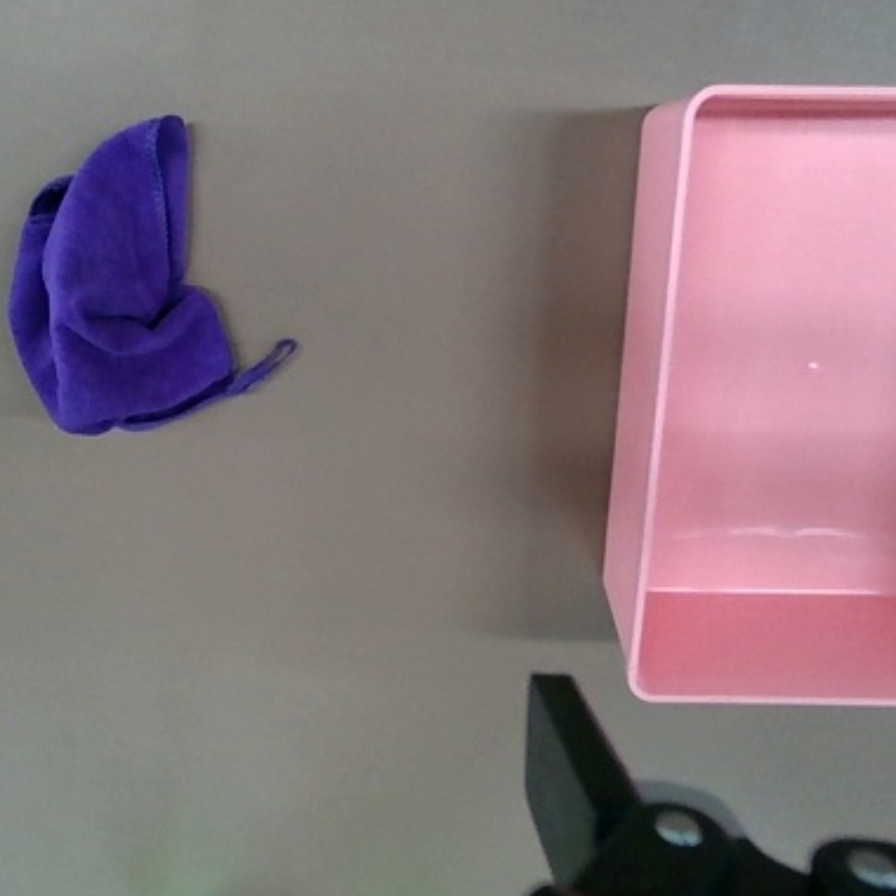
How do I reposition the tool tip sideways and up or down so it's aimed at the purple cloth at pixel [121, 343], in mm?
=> Left: 95 millimeters and up: 31 millimeters.
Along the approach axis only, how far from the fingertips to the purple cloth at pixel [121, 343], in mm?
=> Around 324 millimeters.
